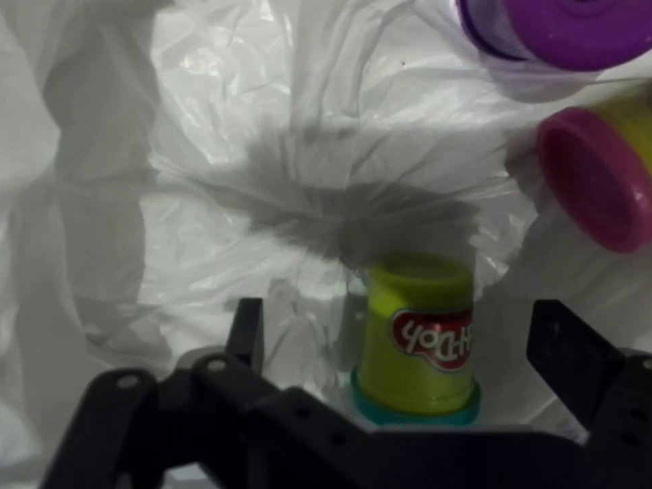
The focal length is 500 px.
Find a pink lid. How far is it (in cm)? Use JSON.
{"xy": [603, 181], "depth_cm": 15.6}
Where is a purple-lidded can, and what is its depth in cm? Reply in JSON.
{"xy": [602, 27], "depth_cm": 11.6}
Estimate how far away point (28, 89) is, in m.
0.16
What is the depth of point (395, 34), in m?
0.17
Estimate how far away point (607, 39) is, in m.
0.12
